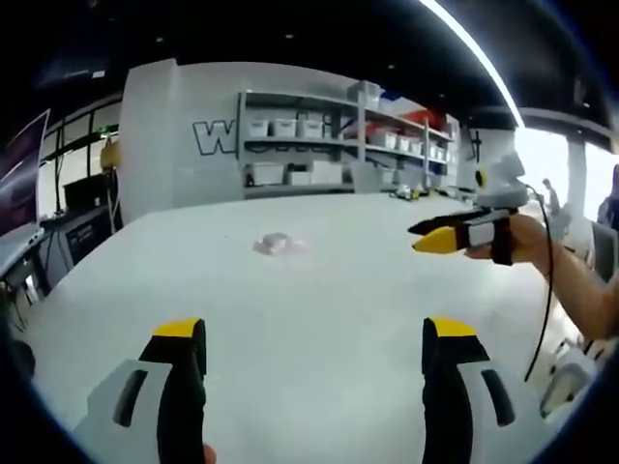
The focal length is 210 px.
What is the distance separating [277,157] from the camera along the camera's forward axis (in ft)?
8.931

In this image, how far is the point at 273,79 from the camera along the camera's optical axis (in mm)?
2340

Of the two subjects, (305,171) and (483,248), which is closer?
(483,248)

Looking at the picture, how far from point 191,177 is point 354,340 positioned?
7.427 feet

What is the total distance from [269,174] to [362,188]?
3.915ft

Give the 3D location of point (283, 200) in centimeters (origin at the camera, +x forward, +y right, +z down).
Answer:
(104.8, -15.2, -16.4)

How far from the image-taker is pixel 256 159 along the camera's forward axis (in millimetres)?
2596

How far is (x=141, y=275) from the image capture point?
0.293 meters

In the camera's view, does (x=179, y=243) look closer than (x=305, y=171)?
Yes

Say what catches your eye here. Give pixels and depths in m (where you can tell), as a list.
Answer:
- small clear resealable bag (277,243)
- white table (319,309): 0.259 m

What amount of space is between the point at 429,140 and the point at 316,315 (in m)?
4.384

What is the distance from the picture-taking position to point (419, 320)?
0.225 metres

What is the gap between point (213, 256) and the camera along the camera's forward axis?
1.311 feet

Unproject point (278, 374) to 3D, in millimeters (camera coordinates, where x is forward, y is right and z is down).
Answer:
(158, -33, 135)

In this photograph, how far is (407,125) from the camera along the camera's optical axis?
2.808m

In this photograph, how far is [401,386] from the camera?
137 millimetres

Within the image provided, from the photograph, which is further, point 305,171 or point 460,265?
point 305,171

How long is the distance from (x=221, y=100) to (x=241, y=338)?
2.989 m
